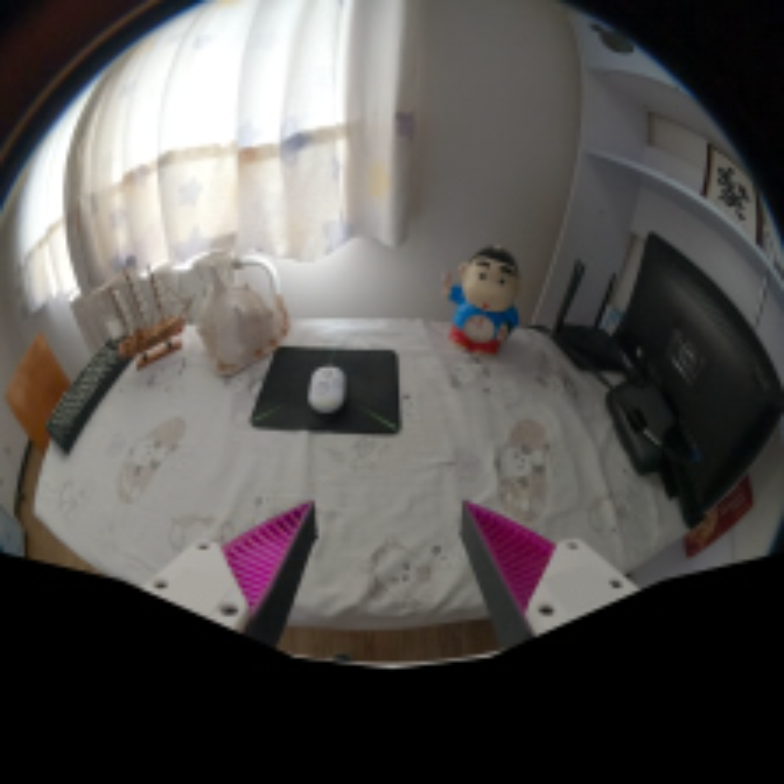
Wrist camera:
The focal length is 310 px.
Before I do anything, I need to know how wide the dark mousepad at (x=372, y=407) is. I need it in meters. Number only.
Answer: 0.244
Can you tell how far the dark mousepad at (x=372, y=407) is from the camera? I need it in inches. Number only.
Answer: 20.5
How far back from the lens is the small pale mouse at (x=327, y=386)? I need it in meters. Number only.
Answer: 0.496
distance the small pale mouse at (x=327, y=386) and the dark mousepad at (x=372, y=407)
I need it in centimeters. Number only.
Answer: 8.5
